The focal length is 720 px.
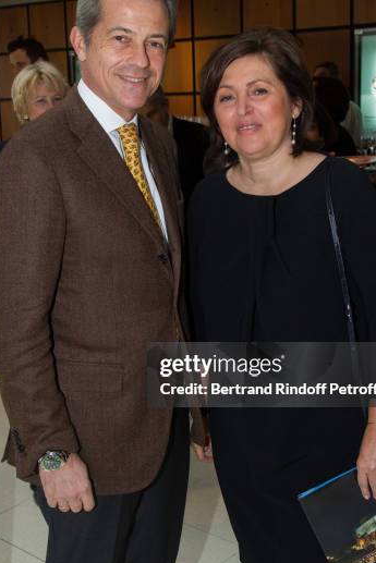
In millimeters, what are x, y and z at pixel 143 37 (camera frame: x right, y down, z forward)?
(-99, -542, 1577)

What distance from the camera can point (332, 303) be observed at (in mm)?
1626

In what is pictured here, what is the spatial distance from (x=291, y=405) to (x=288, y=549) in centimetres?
36

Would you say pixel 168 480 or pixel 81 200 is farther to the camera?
pixel 168 480

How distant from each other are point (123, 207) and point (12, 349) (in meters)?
0.37

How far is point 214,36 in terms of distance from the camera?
9.09 metres

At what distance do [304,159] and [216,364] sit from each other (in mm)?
544

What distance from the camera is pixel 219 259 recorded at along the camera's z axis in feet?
5.76

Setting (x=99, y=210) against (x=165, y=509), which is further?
(x=165, y=509)

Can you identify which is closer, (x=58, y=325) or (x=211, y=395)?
(x=58, y=325)

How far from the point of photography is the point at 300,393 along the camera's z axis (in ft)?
5.61

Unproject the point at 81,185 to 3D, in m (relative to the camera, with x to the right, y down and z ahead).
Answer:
(-0.22, -0.20, 1.46)

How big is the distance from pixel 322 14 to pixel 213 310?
7307mm

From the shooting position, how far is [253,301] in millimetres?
1674

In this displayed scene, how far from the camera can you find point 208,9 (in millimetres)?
9037

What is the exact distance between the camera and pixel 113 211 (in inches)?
59.2

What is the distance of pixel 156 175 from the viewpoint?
172 cm

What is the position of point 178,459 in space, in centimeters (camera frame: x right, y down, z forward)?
(-2, 44, 180)

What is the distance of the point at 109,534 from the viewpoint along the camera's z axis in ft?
5.39

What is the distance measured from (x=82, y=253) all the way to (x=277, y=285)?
466 mm

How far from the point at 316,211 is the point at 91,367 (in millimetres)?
610
